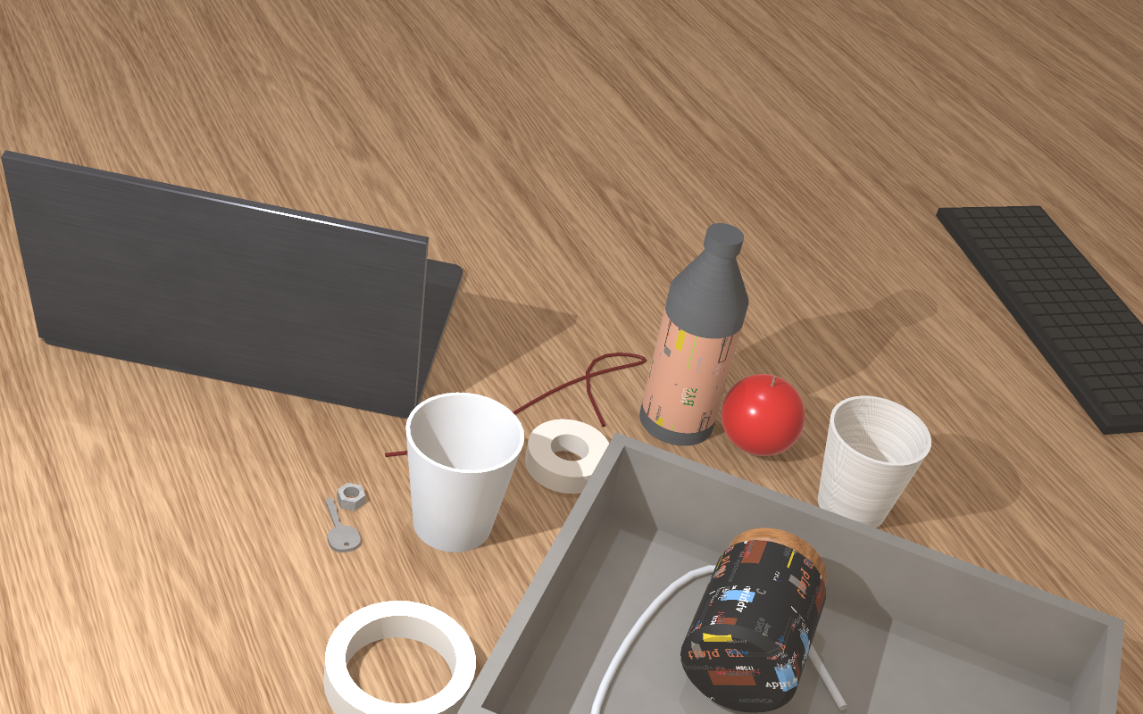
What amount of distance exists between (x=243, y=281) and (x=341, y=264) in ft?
0.29

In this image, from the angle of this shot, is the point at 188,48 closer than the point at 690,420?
No

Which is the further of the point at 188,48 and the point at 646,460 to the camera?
the point at 188,48

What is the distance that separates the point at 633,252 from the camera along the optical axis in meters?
1.46

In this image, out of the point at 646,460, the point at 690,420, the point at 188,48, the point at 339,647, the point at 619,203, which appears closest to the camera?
the point at 339,647

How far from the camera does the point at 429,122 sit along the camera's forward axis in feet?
5.24

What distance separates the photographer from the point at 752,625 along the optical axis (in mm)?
982

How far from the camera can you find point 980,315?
4.821ft

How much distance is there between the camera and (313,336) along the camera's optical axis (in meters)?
1.16

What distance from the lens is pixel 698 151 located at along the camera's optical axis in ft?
5.38

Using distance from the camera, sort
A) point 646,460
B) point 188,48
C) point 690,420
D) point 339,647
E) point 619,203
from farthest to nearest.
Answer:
1. point 188,48
2. point 619,203
3. point 690,420
4. point 646,460
5. point 339,647

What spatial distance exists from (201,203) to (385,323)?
0.17m

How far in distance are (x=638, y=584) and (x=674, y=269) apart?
431 millimetres

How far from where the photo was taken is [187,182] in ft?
4.72

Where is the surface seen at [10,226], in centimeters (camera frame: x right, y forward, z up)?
(-52.0, 134.2, 12.1)

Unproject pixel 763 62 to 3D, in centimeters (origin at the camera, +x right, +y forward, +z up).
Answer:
(24.4, 183.8, 37.4)

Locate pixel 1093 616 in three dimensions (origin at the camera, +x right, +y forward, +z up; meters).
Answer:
(0.380, 1.056, -0.189)

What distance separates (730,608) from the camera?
997 millimetres

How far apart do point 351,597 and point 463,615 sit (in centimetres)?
8.3

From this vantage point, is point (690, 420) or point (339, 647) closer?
point (339, 647)

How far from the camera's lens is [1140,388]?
1384 mm

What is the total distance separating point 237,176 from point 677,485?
0.61 meters

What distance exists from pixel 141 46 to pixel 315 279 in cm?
66.0
